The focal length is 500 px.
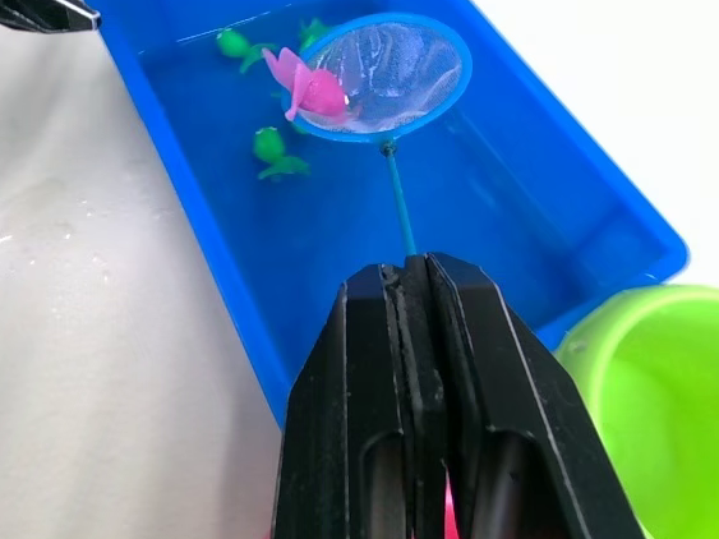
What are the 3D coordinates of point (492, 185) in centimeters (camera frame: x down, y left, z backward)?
(-5.0, -8.0, -30.0)

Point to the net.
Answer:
(388, 78)

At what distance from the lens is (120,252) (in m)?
0.288

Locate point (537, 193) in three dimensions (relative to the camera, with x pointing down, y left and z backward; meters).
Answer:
(-0.044, -0.102, -0.285)

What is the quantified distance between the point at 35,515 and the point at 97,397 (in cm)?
5.4

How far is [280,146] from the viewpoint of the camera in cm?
28.5

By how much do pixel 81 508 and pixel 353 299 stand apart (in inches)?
8.94

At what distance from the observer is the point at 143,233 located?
0.962 ft

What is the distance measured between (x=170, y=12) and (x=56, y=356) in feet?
0.671

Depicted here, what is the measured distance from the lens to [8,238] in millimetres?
288

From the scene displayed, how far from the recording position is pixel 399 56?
204 millimetres

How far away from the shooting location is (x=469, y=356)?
62 mm

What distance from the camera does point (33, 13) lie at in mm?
182

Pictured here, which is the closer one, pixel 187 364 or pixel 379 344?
pixel 379 344

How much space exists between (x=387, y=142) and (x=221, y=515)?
0.596 ft

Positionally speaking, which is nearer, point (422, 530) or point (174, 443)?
point (422, 530)

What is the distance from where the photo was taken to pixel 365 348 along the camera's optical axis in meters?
0.065
